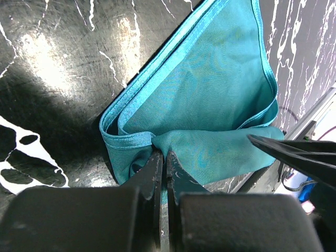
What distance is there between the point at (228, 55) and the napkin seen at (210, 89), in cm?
about 3.5 centimetres

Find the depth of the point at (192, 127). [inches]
about 7.1 inches

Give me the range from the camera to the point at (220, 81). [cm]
about 18.9 centimetres

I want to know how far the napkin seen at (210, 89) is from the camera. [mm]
about 183 millimetres

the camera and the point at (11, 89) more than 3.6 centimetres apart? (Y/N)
Y

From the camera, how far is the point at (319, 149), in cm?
about 18.3 centimetres

